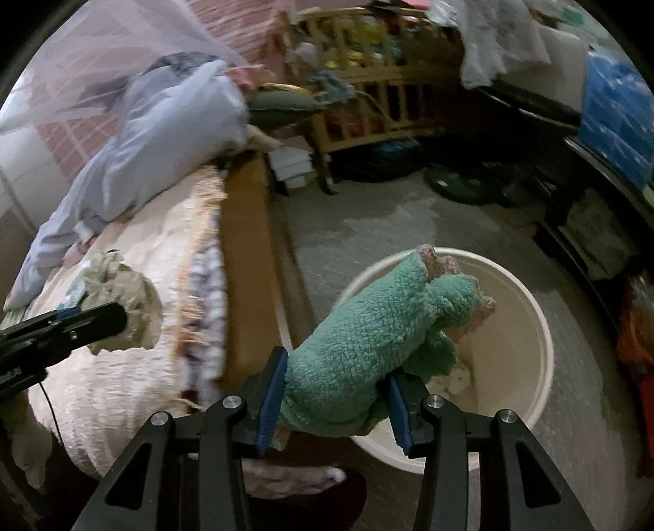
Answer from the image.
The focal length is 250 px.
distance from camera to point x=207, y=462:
47 millimeters
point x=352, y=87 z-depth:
708 millimeters
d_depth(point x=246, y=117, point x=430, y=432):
290 millimeters
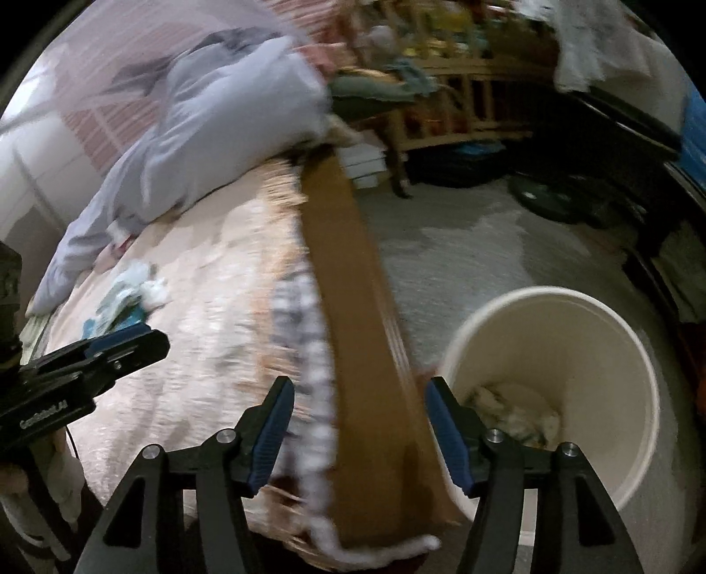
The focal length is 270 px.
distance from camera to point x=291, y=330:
181 millimeters
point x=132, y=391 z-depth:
218 millimeters
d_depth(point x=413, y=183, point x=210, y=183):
679 millimeters
